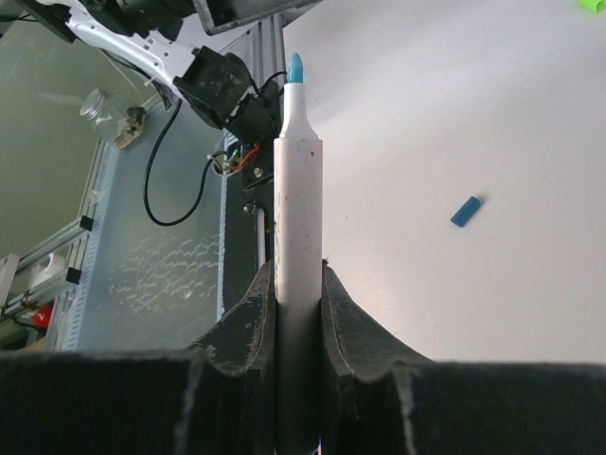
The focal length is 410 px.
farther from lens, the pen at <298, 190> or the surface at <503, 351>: the surface at <503, 351>
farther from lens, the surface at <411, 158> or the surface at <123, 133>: the surface at <123, 133>
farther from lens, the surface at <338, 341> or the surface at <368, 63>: the surface at <368, 63>
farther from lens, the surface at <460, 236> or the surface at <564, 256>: the surface at <460, 236>
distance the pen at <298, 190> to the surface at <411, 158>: 37.4 cm
